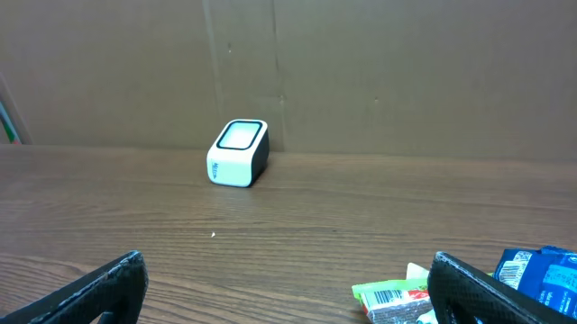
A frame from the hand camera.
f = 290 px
How much farther than pixel 107,172 is pixel 43,74 from the camera? -> Pixel 43,74 sits deeper in the scene than pixel 107,172, by 117 mm.
Looking at this photo, what's the depth of pixel 80,165? -> From the viewpoint of this photo, pixel 80,165 is 673 mm away.
Report the depth value at pixel 325,171. -> In camera coordinates, pixel 325,171 has a depth of 563 mm.
From the camera's point of view, is pixel 497,76 more than 260 mm away? -> Yes.
Find which of pixel 305,59 and pixel 196,258 lies farther from the camera. -> Out of pixel 305,59 and pixel 196,258, the one further from the camera is pixel 305,59.
